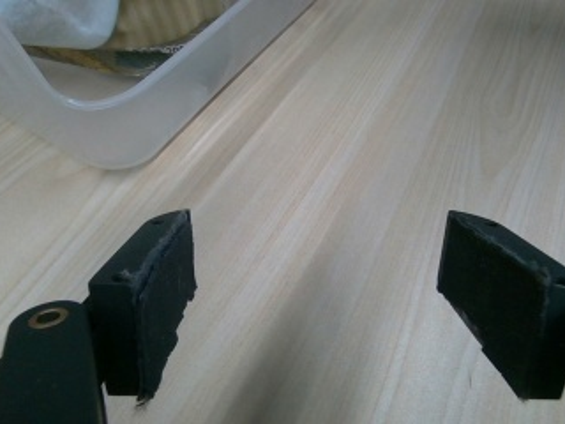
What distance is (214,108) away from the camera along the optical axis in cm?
20.6

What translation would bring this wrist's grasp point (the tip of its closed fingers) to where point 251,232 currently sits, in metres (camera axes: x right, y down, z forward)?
(-0.024, 0.002, 0.059)

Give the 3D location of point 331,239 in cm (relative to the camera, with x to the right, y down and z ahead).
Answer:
(2.2, 1.2, 17.5)

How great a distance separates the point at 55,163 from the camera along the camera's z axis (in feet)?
0.582

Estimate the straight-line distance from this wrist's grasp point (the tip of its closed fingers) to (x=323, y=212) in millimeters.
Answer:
69

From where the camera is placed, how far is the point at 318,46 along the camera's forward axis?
242 mm

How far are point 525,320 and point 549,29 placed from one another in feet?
1.039

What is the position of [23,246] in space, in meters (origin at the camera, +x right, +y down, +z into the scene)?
(-0.106, 0.014, 0.157)

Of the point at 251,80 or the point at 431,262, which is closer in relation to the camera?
the point at 431,262

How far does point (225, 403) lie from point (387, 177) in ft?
0.421

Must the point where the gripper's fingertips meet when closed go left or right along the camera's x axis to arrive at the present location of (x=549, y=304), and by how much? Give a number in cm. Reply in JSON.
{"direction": "right", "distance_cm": 3.0}

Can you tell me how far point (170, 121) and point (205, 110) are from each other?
3.7cm

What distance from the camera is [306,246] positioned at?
17.2 centimetres

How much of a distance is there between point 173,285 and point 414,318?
0.371ft

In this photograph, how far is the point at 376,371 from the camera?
0.487 ft

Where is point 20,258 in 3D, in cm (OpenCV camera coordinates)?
(-10.6, 1.9, 15.4)

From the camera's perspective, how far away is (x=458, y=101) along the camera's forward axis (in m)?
0.231

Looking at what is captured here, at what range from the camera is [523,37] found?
27.5 centimetres

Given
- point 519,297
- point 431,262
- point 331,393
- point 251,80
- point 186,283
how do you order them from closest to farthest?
point 519,297 → point 186,283 → point 331,393 → point 431,262 → point 251,80

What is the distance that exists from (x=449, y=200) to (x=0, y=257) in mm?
203

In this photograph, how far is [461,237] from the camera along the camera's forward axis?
0.074m

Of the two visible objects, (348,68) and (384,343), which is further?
(348,68)

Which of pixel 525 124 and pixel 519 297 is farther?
pixel 525 124

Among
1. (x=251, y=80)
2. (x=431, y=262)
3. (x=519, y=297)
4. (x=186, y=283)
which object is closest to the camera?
(x=519, y=297)

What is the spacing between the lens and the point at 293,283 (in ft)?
0.534

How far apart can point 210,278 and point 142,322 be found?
90 mm

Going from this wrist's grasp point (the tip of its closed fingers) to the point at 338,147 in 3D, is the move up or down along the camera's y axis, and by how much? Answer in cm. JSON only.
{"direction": "up", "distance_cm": 4.2}
